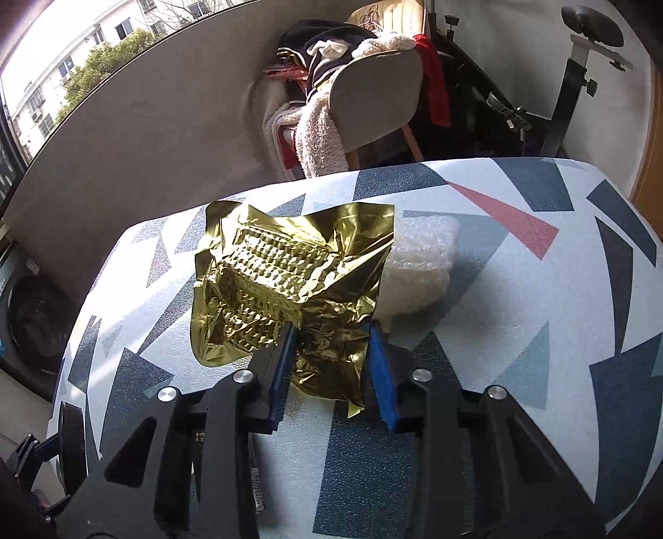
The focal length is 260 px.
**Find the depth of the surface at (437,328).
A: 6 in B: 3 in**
A

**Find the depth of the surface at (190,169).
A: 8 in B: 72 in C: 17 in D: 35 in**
D

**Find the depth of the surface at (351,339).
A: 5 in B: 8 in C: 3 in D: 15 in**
A

